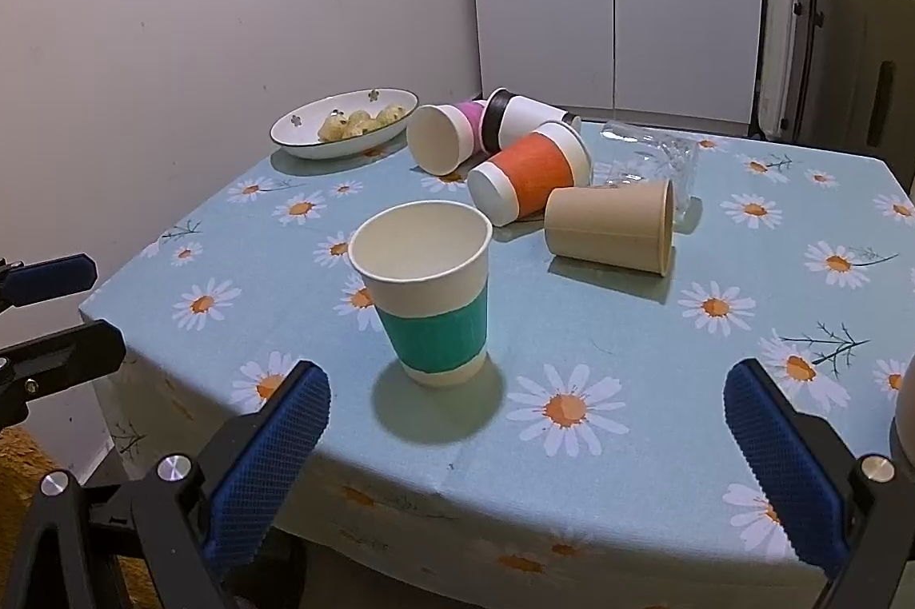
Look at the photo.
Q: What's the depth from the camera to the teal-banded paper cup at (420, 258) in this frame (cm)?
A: 28.1 cm
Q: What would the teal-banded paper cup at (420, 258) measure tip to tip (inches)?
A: 4.0 in
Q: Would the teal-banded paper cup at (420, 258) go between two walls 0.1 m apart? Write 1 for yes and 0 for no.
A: 1
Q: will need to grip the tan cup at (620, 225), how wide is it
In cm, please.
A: 5.4 cm
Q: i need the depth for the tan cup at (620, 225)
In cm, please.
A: 32.9 cm
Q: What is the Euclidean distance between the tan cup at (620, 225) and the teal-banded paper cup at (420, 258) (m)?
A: 0.136 m
